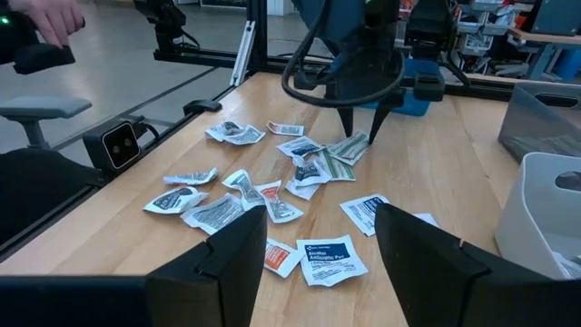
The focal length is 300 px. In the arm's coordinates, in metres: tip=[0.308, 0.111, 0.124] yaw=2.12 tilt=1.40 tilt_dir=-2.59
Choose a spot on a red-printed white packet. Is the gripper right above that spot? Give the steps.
Red-printed white packet: at (283, 257)
Going straight down, the gripper lands: below the image
Offset right in the image ≈ -0.017 m
Offset up in the image ≈ 0.088 m
Image right, in the arm's axes = (cos(yaw), sin(yaw)) = (cos(2.12), sin(2.12)) = (-0.522, 0.853)
Image up, in the arm's axes = (-sin(yaw), cos(yaw)) = (-0.853, -0.522)
Move = offset right · image right + offset up · image up = -0.017 · (-0.522, 0.853) + 0.088 · (-0.853, -0.522) = (-0.066, -0.060) m
Target = tip + move = (0.308, 0.111) + (-0.066, -0.060) = (0.242, 0.051) m
Distance to move = √((-0.066)² + (-0.060)²) = 0.089 m
Lined up (within 0.02 m)? 0.089 ≥ 0.02, so no
